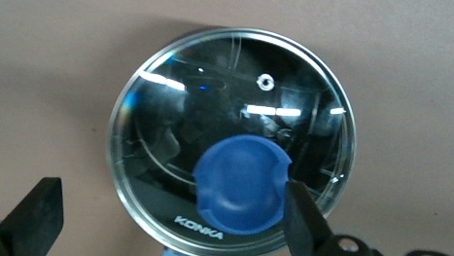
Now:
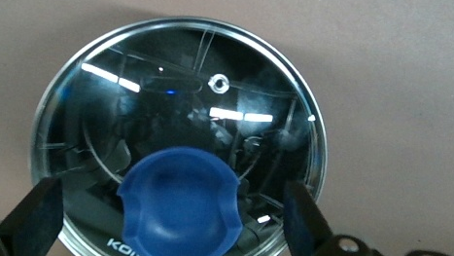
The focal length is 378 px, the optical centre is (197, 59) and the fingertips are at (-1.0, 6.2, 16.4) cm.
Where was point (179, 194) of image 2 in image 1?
[241, 173]
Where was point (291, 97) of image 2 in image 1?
[316, 93]
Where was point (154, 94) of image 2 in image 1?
[207, 94]
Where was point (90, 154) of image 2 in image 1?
[141, 144]
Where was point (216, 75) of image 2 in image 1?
[262, 75]
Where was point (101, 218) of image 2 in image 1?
[159, 199]
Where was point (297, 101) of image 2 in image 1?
[326, 96]
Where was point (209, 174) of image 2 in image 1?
[266, 156]
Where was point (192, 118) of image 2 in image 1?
[244, 111]
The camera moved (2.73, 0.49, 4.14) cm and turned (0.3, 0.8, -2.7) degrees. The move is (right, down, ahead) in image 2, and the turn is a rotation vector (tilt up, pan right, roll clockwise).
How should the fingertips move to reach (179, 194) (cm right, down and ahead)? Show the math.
Match in image 1: (241, 173)
Lens distortion: small
Corrected for the turn = (241, 173) rotated by (-0.3, -0.8, 2.7) degrees = (230, 177)
Shift in x = 230 - 179 = 51 px
Pixels from centre = 230 - 197 = 33 px
Depth = (focal length * move right - pixels from centre * move ahead) / shift = (378 * 2.73 - 33 * 4.14) / 51 = (1031.94 - 136.62) / 51 = 895.32 / 51 = 17.6 cm
Right of the camera = (x - centre x) * depth / focal length = (179 - 197) * 17.6 / 378 = -0.8 cm
Down from the camera = (y - centre y) * depth / focal length = (194 - 59) * 17.6 / 378 = 6.3 cm
From the fingertips = (right, down, depth) - fingertips = (-0.8, 6.3, 17.6) - (-1.0, 6.2, 16.4) = (0.2, 0.1, 1.2) cm
Between the fingers? maybe
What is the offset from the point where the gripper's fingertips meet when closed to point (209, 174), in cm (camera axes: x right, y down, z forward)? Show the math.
Match in image 1: (266, 156)
Lens distortion: small
Corrected for the turn = (266, 156) rotated by (-0.3, -0.8, 2.7) degrees = (256, 161)
Shift in x = 256 - 209 = 47 px
Pixels from centre = 256 - 197 = 59 px
Depth = (focal length * move right - pixels from centre * move ahead) / shift = (378 * 2.73 - 59 * 4.14) / 47 = (1031.94 - 244.26) / 47 = 787.68 / 47 = 16.8 cm
Right of the camera = (x - centre x) * depth / focal length = (209 - 197) * 16.8 / 378 = 0.5 cm
Down from the camera = (y - centre y) * depth / focal length = (174 - 59) * 16.8 / 378 = 5.1 cm
From the fingertips = (right, down, depth) - fingertips = (0.5, 5.1, 16.8) - (-1.0, 6.2, 16.4) = (1.5, -1.1, 0.4) cm
Between the fingers? maybe
